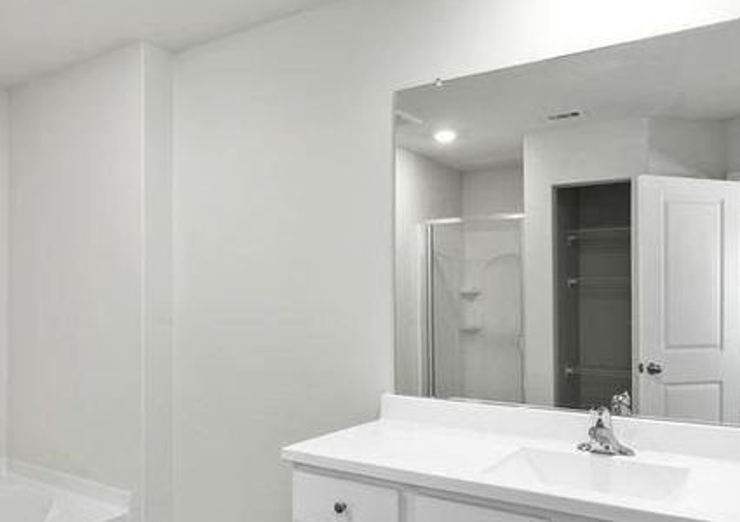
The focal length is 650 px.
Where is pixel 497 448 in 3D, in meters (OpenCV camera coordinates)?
(0.37, 0.56, 1.90)

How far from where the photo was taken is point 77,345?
10.2 feet

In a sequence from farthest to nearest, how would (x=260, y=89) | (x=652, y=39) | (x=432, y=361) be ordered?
1. (x=260, y=89)
2. (x=432, y=361)
3. (x=652, y=39)

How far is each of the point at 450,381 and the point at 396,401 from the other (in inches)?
8.4

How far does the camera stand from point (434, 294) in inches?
90.5

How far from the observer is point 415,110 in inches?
92.3

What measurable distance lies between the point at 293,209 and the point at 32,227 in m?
1.64

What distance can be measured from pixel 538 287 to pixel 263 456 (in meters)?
1.35

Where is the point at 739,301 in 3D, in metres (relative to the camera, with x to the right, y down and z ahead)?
(1.01, 0.12, 1.81)

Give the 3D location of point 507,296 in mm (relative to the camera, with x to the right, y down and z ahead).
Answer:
(449, 125, 2158)

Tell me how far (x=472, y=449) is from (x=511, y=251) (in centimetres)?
66

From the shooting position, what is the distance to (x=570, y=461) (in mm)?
1823

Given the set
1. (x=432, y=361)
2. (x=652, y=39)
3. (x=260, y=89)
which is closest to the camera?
(x=652, y=39)

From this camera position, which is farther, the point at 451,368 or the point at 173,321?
the point at 173,321

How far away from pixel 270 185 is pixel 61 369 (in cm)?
149

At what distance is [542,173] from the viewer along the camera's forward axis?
2108mm

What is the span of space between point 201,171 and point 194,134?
0.17 metres

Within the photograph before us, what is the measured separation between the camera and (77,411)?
3084 millimetres

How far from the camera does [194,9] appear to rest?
264 cm

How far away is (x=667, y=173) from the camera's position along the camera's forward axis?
193 cm

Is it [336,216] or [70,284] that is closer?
[336,216]

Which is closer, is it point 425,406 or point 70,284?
point 425,406

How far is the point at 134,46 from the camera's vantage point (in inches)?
116
